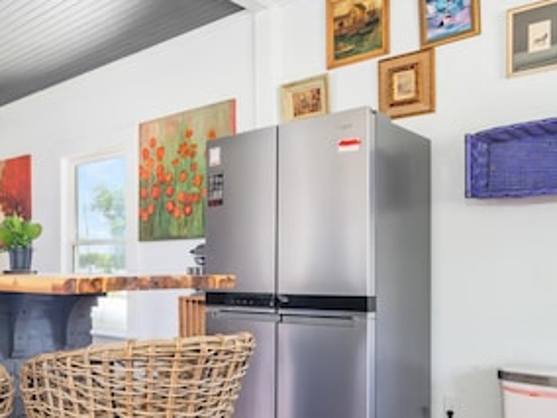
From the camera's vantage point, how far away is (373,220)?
2.56 metres

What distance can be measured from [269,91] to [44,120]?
2.58 meters

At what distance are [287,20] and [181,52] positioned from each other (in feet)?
2.90

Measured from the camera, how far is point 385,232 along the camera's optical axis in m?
2.66

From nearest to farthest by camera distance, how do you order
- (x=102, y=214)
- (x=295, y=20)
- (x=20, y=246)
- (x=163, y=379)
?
(x=163, y=379)
(x=20, y=246)
(x=295, y=20)
(x=102, y=214)

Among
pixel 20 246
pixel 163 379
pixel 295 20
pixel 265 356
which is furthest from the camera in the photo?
pixel 295 20

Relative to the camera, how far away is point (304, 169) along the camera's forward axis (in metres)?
2.71

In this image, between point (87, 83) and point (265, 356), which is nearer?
point (265, 356)

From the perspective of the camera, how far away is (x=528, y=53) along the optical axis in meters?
3.00

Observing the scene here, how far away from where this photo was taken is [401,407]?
8.86 feet

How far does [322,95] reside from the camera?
11.6 ft

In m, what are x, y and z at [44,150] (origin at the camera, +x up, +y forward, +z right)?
(0.56, 5.12, -2.19)

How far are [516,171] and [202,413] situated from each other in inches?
78.9

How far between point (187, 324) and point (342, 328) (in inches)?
46.5

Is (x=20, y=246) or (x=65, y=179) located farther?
(x=65, y=179)

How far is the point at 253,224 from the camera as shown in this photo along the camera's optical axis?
2.83 meters

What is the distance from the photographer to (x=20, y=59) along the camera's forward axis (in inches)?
174

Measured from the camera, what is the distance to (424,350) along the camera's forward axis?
2985mm

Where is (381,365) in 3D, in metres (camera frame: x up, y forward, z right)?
(-0.68, 2.54, 0.42)

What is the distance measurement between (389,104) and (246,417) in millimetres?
1787

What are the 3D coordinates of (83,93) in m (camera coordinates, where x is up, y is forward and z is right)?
(1.00, 4.85, -1.69)

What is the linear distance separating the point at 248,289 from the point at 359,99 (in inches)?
50.9
